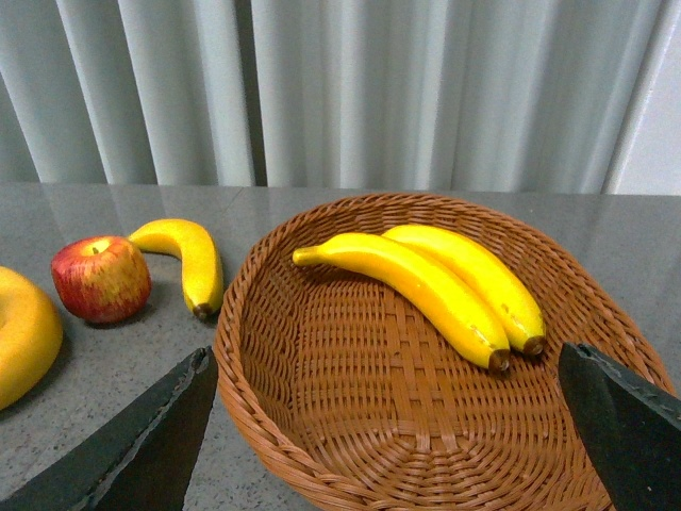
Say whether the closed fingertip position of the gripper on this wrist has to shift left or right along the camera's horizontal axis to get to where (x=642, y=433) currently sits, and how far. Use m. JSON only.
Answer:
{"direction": "right", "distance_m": 0.047}

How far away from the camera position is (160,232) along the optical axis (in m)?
0.440

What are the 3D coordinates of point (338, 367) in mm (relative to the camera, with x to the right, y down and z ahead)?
(-1, 75, 297)

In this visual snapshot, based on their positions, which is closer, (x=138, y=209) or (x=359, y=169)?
(x=138, y=209)

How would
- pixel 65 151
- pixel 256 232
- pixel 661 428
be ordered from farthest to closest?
pixel 65 151
pixel 256 232
pixel 661 428

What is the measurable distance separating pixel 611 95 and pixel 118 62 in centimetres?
68.9

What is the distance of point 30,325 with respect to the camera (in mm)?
295

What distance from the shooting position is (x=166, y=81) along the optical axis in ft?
1.958

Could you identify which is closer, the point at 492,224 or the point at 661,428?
the point at 661,428

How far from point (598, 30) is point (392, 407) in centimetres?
56.9

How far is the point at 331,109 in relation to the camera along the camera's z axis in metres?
0.620

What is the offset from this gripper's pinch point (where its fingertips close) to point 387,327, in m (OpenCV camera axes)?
(0.029, 0.030, 0.234)

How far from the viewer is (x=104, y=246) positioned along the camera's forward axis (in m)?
0.339

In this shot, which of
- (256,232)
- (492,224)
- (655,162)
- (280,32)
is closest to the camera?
(492,224)

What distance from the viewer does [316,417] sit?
10.21 inches

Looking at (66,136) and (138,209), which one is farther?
(66,136)

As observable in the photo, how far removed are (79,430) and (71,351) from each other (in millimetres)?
83

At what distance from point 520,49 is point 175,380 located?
0.630 metres

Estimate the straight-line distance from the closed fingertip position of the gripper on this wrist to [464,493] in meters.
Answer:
0.163

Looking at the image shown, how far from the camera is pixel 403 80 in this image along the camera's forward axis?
599 mm

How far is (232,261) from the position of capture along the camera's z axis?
449mm

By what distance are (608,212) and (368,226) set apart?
373 mm

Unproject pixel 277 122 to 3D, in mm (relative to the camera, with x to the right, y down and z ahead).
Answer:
(-92, -199, 611)

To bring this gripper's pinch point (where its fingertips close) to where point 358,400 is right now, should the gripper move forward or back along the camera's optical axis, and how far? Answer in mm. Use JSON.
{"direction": "forward", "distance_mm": 171}

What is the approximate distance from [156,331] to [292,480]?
225 millimetres

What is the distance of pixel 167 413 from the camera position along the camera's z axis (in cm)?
7.5

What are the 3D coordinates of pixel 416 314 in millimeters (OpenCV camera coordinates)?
(62, 44, 348)
